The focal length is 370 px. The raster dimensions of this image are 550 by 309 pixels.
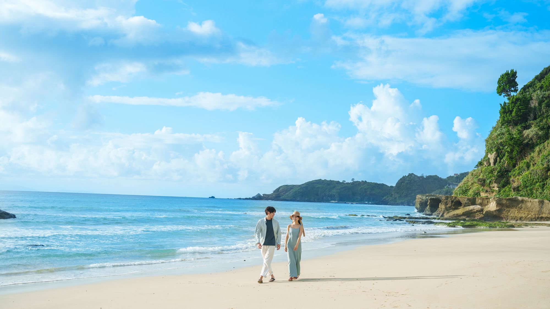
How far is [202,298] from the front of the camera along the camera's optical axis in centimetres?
704

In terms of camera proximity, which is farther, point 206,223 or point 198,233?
point 206,223

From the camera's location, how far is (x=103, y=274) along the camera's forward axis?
10945mm

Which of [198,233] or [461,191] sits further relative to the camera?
[461,191]

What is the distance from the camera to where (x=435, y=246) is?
16.2 m

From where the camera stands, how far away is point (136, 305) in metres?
6.88

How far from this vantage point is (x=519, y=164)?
3806 cm

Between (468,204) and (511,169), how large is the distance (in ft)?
20.3

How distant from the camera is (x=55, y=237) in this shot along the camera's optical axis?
19453 millimetres

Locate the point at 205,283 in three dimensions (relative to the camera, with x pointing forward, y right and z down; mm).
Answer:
(8781, -1662, 3074)

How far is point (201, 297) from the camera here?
23.4 ft

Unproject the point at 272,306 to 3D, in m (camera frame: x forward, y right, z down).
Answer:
(6.19, -0.03, 2.55)

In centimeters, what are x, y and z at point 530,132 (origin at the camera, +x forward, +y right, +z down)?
(3747, 2597, -221)

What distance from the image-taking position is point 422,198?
6306 cm

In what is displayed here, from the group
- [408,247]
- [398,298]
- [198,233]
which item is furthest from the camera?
[198,233]

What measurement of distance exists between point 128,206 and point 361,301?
66346 millimetres

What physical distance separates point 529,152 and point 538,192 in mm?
5529

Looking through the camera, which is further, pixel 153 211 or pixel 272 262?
pixel 153 211

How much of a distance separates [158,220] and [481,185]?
3586 centimetres

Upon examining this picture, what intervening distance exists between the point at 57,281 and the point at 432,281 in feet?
31.2

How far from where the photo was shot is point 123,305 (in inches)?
271

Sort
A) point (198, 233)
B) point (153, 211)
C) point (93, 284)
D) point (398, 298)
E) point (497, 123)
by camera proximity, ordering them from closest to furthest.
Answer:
point (398, 298) → point (93, 284) → point (198, 233) → point (497, 123) → point (153, 211)

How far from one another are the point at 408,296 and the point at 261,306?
2515 millimetres
